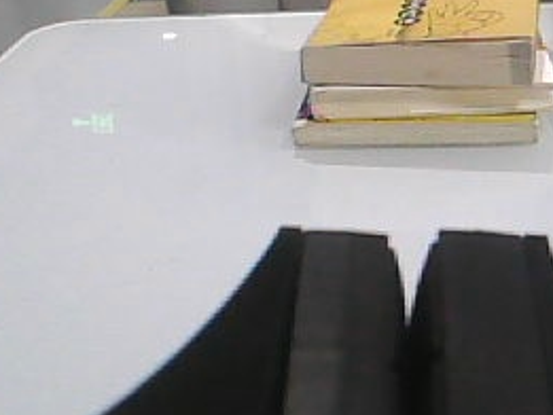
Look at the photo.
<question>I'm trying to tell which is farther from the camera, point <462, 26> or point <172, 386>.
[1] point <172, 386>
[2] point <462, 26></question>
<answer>2</answer>
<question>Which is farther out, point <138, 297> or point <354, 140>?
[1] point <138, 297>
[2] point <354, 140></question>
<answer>2</answer>
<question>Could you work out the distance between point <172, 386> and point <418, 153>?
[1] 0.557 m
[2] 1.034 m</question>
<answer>1</answer>
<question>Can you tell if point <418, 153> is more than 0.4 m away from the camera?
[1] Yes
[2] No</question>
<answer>1</answer>
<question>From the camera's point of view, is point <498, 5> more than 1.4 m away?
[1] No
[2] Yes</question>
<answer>1</answer>
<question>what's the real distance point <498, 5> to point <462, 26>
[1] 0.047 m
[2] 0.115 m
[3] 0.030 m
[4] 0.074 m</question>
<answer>1</answer>
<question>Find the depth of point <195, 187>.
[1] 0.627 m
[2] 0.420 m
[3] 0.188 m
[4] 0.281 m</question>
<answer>1</answer>
